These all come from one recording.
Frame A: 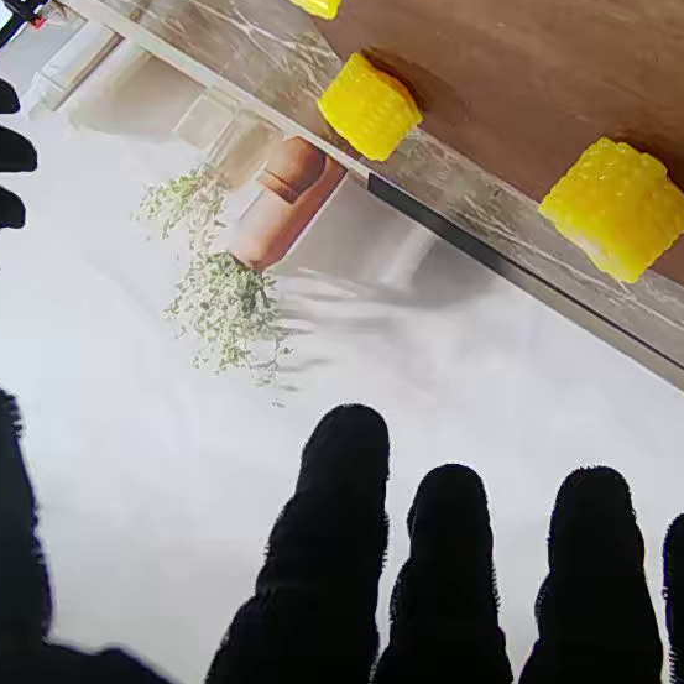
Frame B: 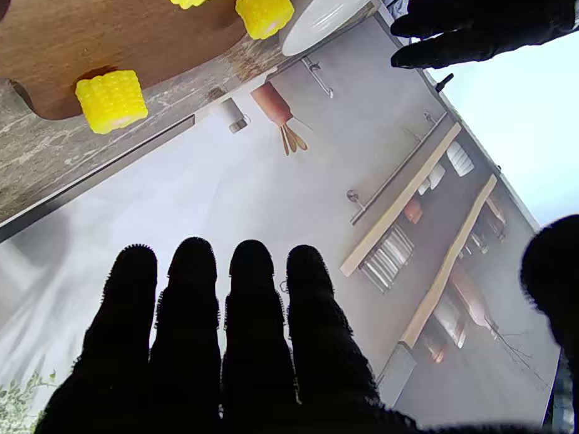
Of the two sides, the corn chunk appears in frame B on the left.
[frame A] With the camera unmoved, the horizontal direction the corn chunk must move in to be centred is left.
